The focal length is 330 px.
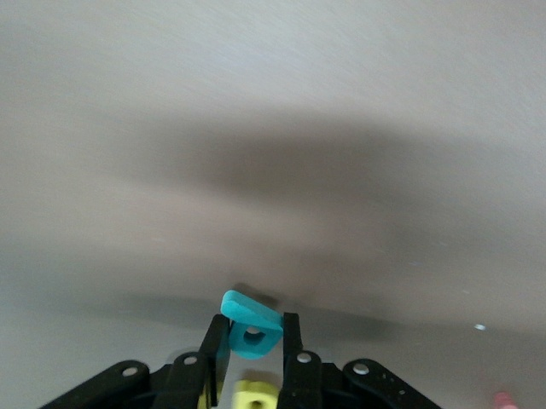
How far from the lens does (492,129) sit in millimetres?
135

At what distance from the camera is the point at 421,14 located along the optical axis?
0.122 metres

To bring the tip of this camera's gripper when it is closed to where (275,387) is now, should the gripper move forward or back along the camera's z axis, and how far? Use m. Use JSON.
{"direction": "forward", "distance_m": 0.023}

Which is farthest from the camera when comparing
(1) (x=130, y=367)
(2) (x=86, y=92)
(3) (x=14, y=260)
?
(3) (x=14, y=260)

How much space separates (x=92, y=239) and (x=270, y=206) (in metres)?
0.088

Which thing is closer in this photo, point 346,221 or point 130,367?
point 130,367

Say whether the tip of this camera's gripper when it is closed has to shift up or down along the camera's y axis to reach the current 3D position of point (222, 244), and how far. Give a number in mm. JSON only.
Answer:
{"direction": "up", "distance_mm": 45}

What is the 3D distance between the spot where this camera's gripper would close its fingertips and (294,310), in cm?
2.3

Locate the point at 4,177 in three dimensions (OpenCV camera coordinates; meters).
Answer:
(-0.124, -0.014, 0.150)

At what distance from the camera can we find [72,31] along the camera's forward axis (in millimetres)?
129

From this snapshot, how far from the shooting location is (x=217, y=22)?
0.126 metres

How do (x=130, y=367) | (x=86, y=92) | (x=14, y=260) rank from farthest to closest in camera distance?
(x=14, y=260)
(x=86, y=92)
(x=130, y=367)

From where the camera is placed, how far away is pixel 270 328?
152mm

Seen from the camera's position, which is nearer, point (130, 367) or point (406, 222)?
point (130, 367)

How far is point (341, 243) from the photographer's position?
155 mm

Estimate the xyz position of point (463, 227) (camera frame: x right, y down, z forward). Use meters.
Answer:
(0.086, 0.009, 0.150)

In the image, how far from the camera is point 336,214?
151 millimetres

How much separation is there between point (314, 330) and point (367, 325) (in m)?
0.027

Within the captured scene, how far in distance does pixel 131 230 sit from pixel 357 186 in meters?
0.107

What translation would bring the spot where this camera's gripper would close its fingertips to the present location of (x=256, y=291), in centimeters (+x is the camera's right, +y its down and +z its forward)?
(0.1, -2.0, 0.2)

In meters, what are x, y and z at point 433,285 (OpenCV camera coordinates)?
(0.077, 0.038, 0.161)

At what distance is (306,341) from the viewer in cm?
17.5

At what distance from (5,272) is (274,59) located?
0.556 ft

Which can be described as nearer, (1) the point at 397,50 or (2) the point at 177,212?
(1) the point at 397,50

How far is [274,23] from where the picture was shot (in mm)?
125

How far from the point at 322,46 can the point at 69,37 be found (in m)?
0.100

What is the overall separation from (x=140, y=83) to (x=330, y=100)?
0.078 m
